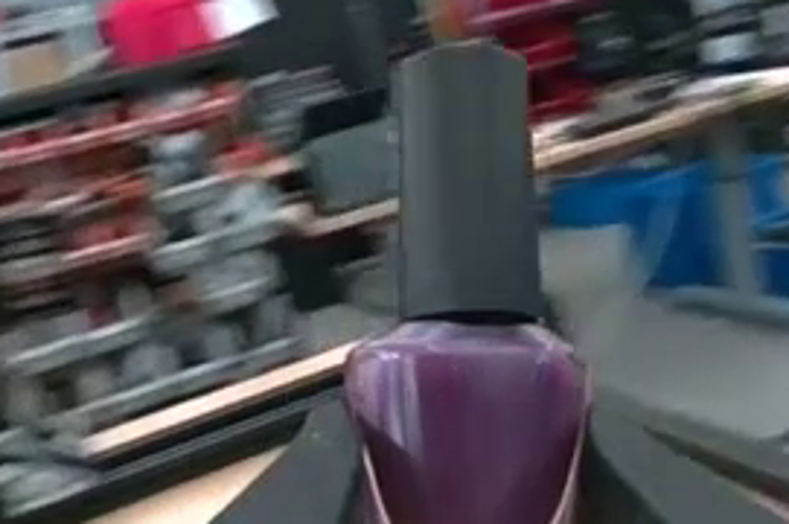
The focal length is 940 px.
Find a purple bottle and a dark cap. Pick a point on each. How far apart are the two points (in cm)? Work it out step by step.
Purple bottle: pixel (464, 385), depth ≈ 9.3 cm
Dark cap: pixel (458, 94), depth ≈ 10.0 cm
Difference in the image plane ≈ 3.0 cm
Depth difference = 10.0 − 9.3 = 0.7 cm
Distance = √(difference in the image plane² + depth difference²) = √(3.0² + 0.7²) = 3.1 cm
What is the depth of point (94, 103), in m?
2.235
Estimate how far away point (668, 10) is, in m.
4.502
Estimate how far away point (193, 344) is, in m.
2.336
